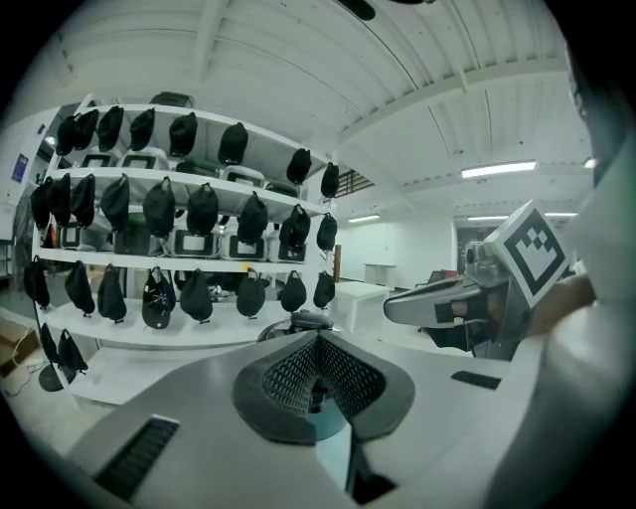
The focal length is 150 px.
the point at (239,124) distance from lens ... 0.60 meters.
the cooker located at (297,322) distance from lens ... 0.31 meters.
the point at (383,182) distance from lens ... 2.65 meters.
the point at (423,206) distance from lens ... 3.48 meters.
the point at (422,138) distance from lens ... 1.55 meters.
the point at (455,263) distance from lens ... 2.96 meters.
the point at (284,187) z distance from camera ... 1.14 meters.
